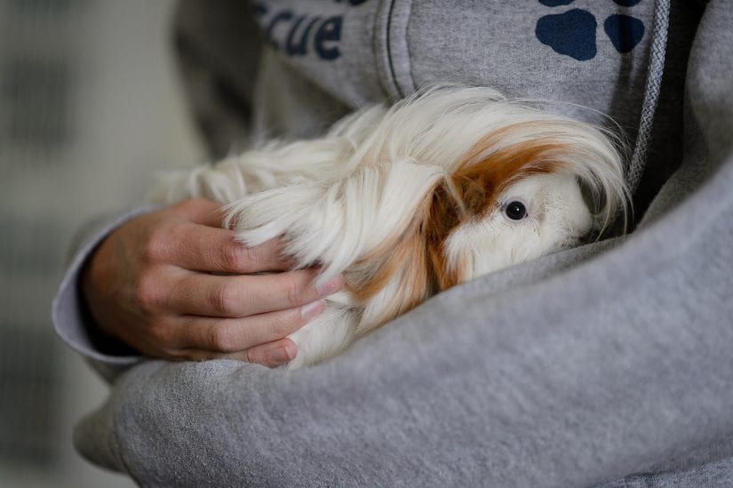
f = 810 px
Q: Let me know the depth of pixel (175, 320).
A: 46.8 centimeters
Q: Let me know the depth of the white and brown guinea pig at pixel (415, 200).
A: 41.0 centimeters
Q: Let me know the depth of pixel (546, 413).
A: 34.9 centimeters
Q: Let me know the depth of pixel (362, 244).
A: 40.7 centimeters
